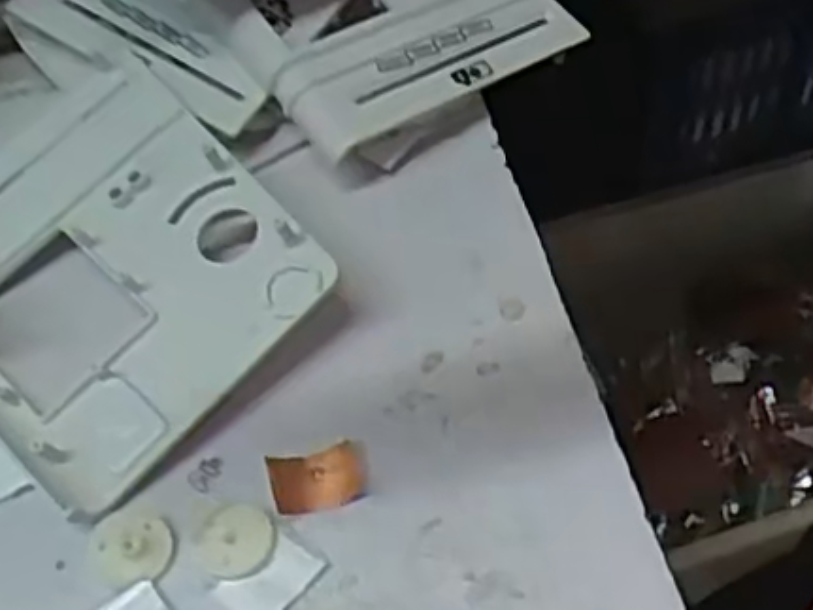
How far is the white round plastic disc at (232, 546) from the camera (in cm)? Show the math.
Edges: (197, 542), (276, 542)
Actual span ≈ 2.3 cm
Span in the image = 276 - 197 = 79 px
Focal length ≈ 1150 px
Depth = focal length * actual span / span in the image = 1150 * 2.3 / 79 = 33.5 cm
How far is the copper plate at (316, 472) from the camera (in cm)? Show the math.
Edges: (270, 489), (366, 467)
Actual span ≈ 3.0 cm
Span in the image = sqrt((366 - 270)^2 + (489 - 467)^2) = 98 px
Depth = focal length * actual span / span in the image = 1150 * 3.0 / 98 = 35.2 cm
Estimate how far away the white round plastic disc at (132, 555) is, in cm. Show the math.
Edges: (90, 549), (174, 549)
Actual span ≈ 2.5 cm
Span in the image = 174 - 90 = 84 px
Depth = focal length * actual span / span in the image = 1150 * 2.5 / 84 = 34.2 cm
